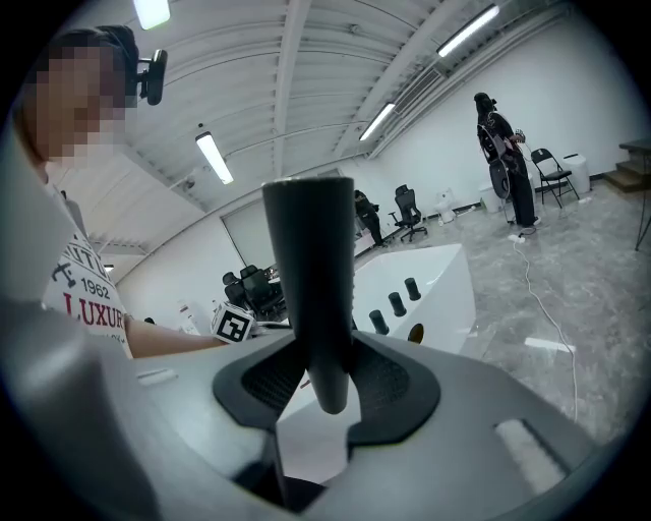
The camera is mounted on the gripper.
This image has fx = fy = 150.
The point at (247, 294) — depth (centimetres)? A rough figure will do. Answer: about 244 centimeters
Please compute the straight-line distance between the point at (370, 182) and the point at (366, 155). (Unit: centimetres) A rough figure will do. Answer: about 97 centimeters
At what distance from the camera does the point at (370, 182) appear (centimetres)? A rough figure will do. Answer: about 418 centimeters
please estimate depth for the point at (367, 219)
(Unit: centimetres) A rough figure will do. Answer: about 345 centimeters
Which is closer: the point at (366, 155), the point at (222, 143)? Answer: the point at (222, 143)
